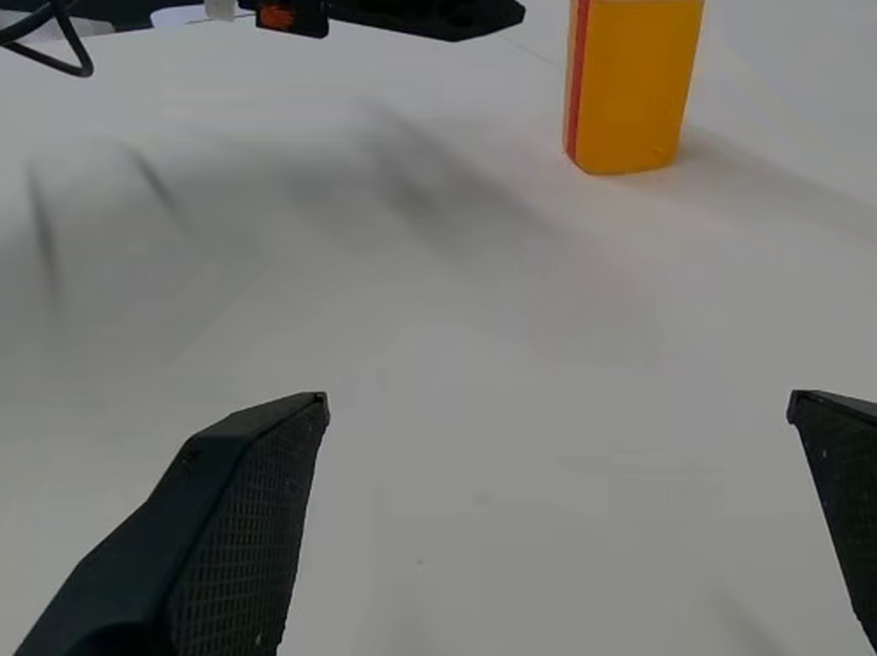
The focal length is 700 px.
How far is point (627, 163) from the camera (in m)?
0.348
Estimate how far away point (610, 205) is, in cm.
32.7
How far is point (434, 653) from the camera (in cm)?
15.3
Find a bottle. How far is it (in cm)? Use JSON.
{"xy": [636, 44], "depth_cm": 31.5}
